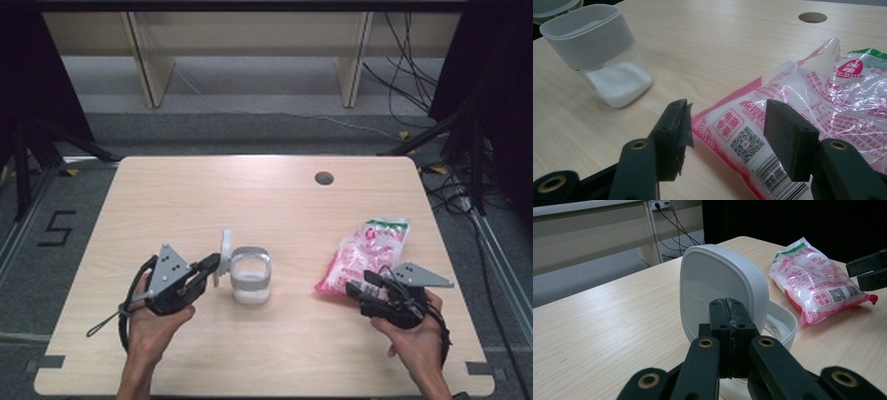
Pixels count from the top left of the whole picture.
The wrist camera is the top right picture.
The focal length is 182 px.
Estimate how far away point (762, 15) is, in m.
0.370
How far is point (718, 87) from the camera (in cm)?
24.3
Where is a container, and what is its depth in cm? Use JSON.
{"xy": [600, 54], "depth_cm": 18.6}
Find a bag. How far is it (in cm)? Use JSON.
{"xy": [826, 95], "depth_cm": 14.5}
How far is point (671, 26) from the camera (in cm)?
39.2
